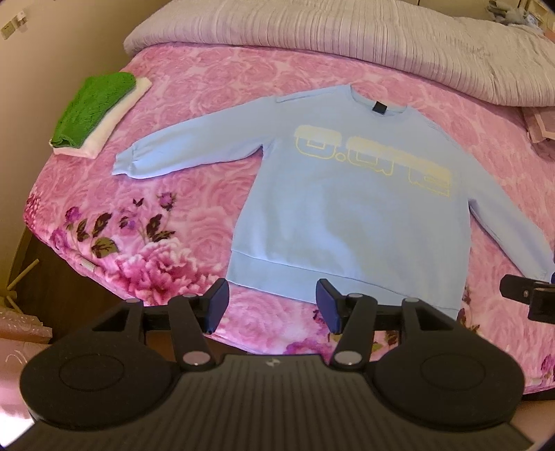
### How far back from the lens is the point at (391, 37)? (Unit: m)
Depth: 0.568 m.

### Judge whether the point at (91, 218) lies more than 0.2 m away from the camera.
yes

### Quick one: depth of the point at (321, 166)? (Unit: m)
0.510 m.

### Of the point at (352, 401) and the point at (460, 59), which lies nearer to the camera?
Looks like the point at (352, 401).

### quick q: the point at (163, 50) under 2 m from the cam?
yes

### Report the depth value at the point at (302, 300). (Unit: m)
0.412 m from the camera.

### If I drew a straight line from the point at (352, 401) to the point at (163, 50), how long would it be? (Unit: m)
About 1.080 m.

